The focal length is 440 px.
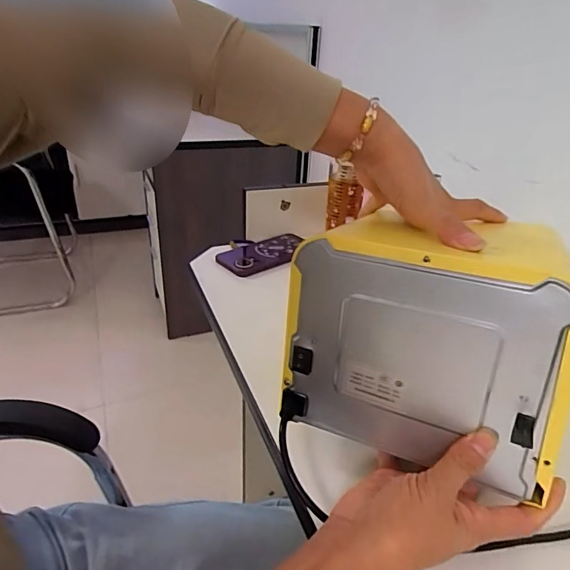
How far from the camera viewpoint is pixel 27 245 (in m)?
2.51

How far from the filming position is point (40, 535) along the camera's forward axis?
19.47 inches

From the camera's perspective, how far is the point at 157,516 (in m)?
0.57

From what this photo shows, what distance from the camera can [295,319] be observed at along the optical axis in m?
0.35

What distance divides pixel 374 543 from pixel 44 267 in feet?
8.74

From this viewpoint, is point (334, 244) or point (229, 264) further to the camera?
point (229, 264)

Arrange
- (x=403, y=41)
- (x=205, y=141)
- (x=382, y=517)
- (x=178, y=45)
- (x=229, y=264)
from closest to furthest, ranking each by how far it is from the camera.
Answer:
(x=382, y=517), (x=178, y=45), (x=403, y=41), (x=229, y=264), (x=205, y=141)

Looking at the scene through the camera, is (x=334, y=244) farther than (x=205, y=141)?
No

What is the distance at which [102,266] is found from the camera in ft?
8.95

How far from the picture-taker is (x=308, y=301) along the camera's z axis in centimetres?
34.1

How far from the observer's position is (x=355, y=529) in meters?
0.27

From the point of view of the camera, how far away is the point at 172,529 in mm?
550

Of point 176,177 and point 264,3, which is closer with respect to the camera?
point 264,3

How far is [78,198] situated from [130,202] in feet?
0.95

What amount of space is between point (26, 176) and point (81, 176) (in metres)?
0.84

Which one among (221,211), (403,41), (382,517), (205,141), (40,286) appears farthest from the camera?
(40,286)

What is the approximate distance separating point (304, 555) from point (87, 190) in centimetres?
273.5

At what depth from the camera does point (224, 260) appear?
697 millimetres

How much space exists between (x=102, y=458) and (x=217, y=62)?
0.53 meters

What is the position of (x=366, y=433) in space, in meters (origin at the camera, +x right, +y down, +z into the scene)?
(0.065, 0.118, 0.352)

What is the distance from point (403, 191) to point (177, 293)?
5.119ft

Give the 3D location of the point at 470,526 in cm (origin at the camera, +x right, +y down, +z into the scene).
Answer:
(11.7, 15.2, 27.9)

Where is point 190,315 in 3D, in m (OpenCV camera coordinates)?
(-0.386, 0.124, 1.819)
